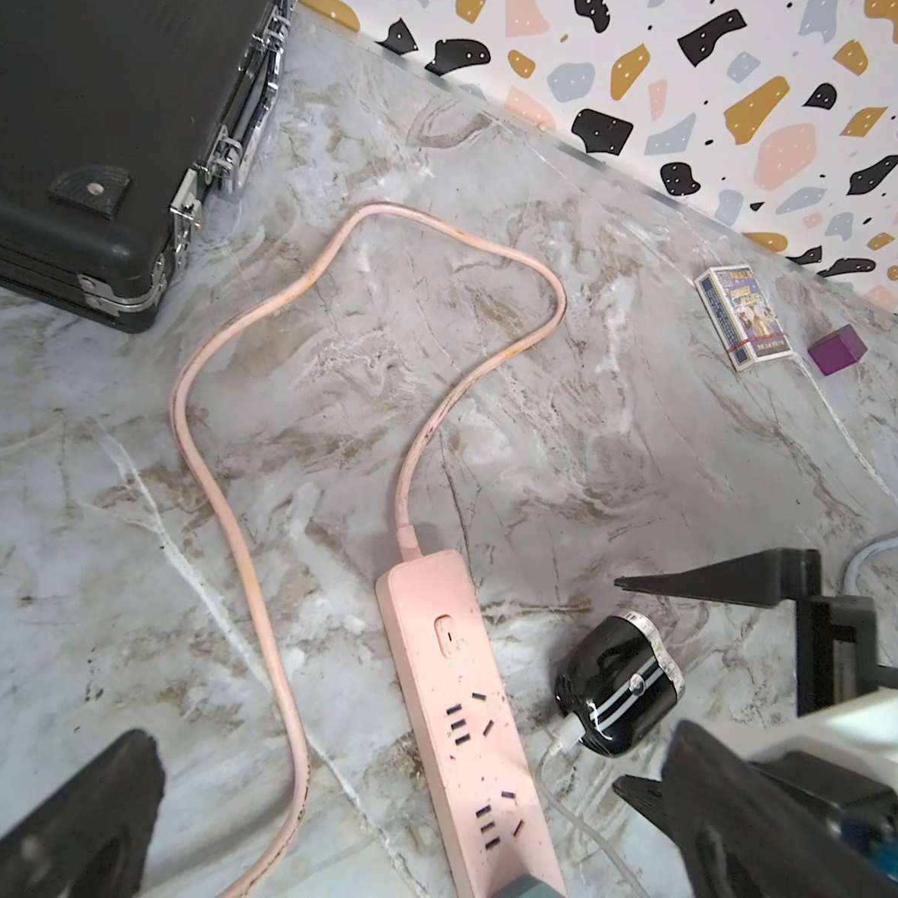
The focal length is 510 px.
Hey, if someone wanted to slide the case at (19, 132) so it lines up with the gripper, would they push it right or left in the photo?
right
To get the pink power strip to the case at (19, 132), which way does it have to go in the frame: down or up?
up
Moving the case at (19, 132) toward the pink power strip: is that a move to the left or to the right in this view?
right
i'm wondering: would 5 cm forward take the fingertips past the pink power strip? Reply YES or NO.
NO
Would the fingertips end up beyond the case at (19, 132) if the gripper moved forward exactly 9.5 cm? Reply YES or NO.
NO
